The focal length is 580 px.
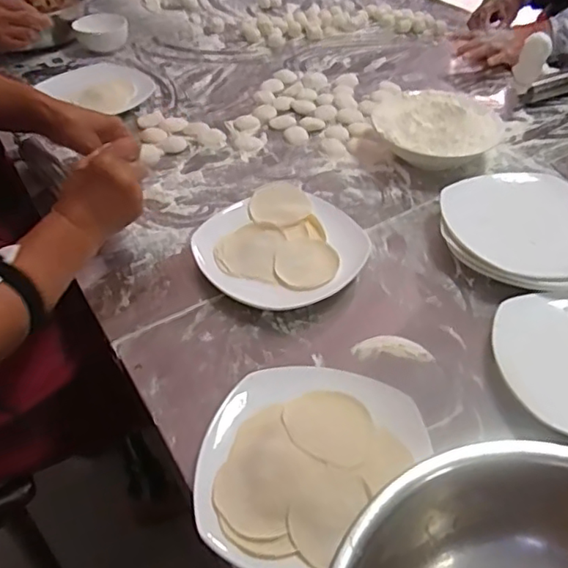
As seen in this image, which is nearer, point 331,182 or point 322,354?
point 322,354

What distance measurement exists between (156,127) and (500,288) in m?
0.537

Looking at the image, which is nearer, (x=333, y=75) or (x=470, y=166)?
(x=470, y=166)

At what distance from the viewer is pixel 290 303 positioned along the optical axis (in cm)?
58.7

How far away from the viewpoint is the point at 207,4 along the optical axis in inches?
48.72

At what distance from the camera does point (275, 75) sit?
96.5cm

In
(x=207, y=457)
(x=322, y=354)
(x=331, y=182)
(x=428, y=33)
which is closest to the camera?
(x=207, y=457)

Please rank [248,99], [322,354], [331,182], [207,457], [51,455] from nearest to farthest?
[207,457] < [322,354] < [51,455] < [331,182] < [248,99]

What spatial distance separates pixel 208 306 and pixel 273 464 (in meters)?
0.199

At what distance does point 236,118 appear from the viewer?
2.846 ft

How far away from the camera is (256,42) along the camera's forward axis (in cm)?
108.3

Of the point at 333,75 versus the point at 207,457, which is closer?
the point at 207,457

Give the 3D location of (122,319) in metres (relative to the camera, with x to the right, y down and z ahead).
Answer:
(-0.164, 0.036, 0.591)

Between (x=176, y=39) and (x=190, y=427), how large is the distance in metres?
0.844

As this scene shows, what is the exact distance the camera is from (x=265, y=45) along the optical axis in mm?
1077

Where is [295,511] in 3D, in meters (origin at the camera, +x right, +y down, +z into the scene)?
(0.009, 0.167, 0.435)

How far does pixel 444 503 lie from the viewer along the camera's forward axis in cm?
39.8

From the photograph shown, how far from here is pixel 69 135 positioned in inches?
29.16

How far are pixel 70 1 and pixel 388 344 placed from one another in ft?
3.104

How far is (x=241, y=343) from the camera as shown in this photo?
0.574 metres

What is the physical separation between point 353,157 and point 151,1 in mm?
768

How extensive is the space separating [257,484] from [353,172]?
0.457 metres

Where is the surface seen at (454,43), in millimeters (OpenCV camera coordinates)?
(304, -428, 1007)
